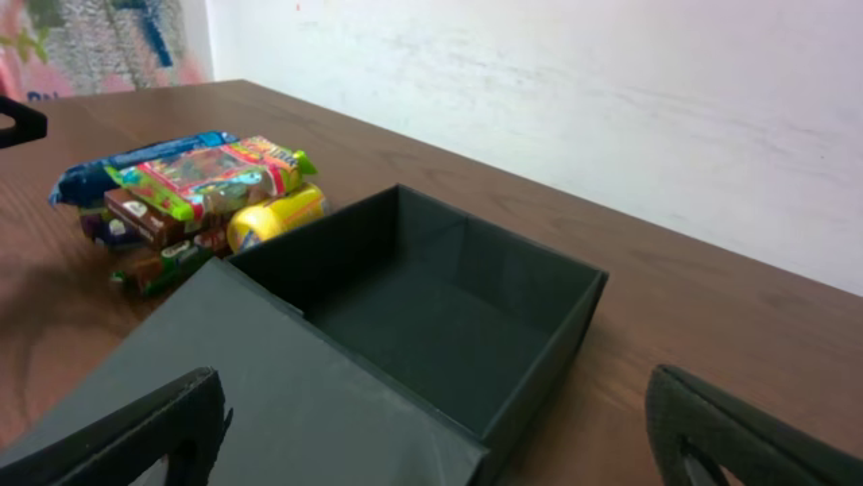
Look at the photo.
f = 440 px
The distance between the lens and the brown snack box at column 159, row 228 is 0.343 m.
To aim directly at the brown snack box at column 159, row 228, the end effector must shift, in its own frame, down.
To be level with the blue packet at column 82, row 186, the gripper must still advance 0.294 m.
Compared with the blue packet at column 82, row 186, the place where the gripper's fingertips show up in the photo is lower.
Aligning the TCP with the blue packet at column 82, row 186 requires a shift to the left.
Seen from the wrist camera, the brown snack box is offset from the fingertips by 0.213 m left.
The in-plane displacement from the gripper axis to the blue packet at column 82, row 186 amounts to 0.306 m left and 0.044 m down.
